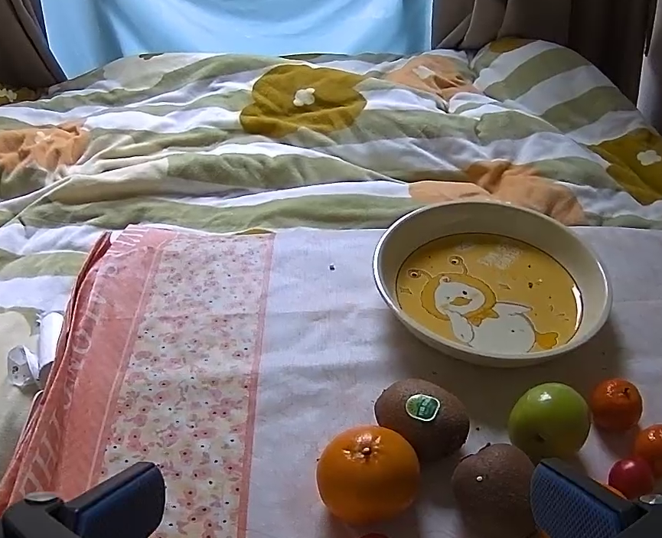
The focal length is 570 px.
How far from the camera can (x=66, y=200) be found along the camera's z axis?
3.214 feet

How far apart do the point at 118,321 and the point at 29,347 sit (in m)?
0.342

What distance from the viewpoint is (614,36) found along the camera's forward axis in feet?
4.513

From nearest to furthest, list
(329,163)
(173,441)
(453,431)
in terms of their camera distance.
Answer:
(453,431) → (173,441) → (329,163)

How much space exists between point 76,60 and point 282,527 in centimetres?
170.8

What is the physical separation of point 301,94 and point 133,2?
0.791m

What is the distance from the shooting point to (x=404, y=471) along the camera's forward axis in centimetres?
31.2

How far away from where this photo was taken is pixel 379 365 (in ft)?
1.397

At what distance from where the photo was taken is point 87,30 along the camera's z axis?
61.05 inches

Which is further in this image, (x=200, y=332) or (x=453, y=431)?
(x=200, y=332)

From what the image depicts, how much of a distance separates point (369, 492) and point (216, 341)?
200 millimetres

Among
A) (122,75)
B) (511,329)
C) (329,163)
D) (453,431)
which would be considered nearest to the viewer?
(453,431)

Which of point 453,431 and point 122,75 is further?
point 122,75

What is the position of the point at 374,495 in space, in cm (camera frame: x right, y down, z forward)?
(2.4, 12.7, 30.3)

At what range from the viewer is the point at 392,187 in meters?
0.915

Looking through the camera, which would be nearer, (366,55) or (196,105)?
(196,105)

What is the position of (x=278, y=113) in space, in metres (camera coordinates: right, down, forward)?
(-0.105, -0.316, 1.126)

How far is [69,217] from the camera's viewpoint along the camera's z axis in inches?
37.74

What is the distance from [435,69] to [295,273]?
3.198 feet

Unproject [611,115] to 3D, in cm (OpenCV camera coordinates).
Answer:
(60.0, -34.8, 110.1)

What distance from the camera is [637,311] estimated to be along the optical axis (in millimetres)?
458

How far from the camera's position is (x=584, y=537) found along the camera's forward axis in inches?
3.87

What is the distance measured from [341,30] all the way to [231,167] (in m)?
0.823
